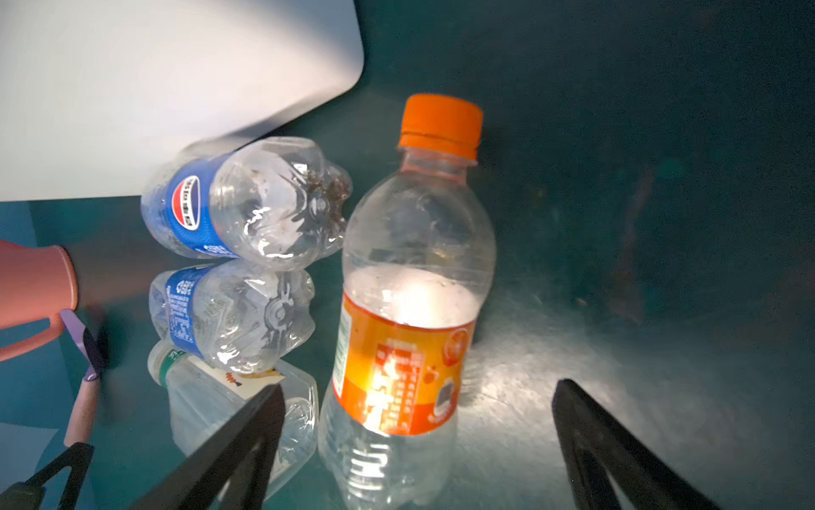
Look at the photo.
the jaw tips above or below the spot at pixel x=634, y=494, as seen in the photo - above
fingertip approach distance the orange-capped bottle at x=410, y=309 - 1.6 cm
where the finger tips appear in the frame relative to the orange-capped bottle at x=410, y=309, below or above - below
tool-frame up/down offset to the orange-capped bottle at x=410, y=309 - up by 2.3 cm
